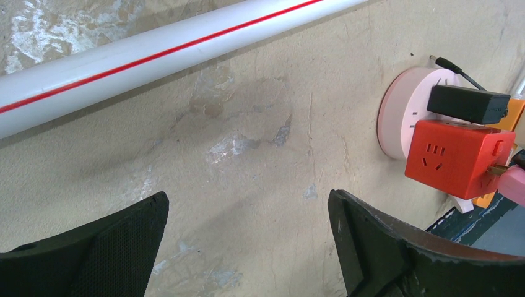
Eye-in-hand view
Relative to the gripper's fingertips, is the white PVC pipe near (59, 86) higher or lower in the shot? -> higher
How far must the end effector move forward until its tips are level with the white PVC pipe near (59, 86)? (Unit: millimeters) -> 24 mm
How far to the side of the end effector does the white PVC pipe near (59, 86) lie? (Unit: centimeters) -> left 9.0 cm
